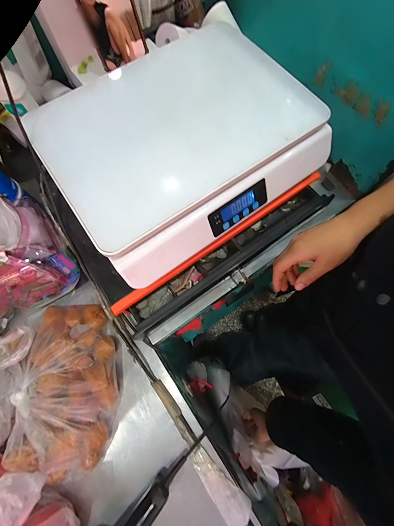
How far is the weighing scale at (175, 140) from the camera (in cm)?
36.1
